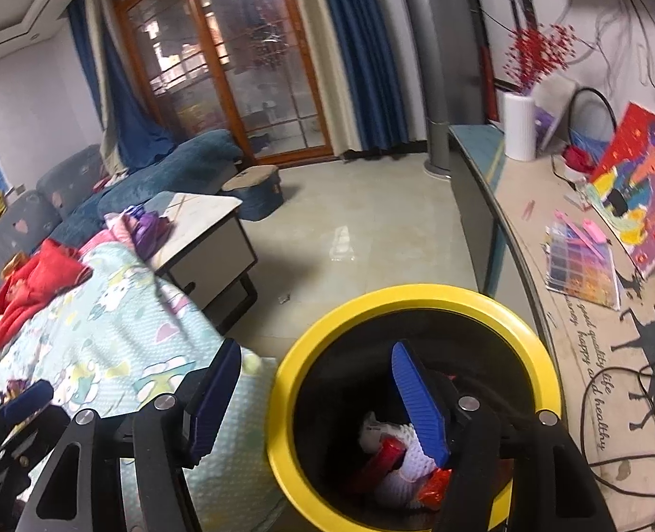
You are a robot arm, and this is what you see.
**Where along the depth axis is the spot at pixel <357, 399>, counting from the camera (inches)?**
The range from the camera to the spot at pixel <357, 399> is 14.7 inches.

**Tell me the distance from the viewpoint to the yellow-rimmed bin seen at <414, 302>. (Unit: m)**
Looking through the camera, the yellow-rimmed bin seen at <414, 302> is about 0.313 metres away.

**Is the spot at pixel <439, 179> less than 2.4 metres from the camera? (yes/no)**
yes

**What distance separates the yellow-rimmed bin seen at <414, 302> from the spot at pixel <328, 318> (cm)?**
In the real scene, the yellow-rimmed bin seen at <414, 302> and the spot at pixel <328, 318> are separated by 9.7 centimetres, point to point.

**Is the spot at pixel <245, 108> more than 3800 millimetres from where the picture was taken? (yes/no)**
no

